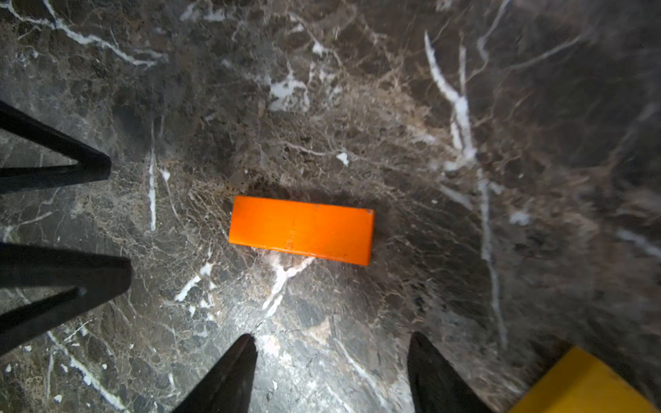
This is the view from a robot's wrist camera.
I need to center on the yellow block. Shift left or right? right
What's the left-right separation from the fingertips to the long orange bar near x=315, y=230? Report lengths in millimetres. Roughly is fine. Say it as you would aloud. left by eight millimetres
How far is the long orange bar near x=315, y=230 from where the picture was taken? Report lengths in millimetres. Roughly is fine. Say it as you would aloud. one hundred thirty-four millimetres
